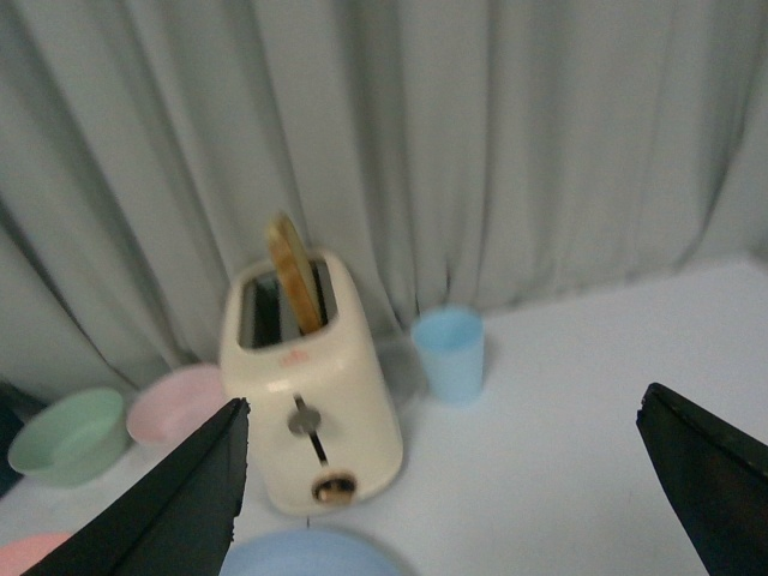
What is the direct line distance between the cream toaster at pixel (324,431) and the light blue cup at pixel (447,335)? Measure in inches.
7.9 inches.
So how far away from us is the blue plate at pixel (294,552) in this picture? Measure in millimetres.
388 millimetres.
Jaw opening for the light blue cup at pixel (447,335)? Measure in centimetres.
6.4 centimetres.
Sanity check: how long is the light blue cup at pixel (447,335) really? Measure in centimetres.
10.2 centimetres.
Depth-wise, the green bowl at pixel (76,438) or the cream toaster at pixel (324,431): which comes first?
The cream toaster.
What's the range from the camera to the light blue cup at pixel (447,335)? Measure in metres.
0.528 metres.
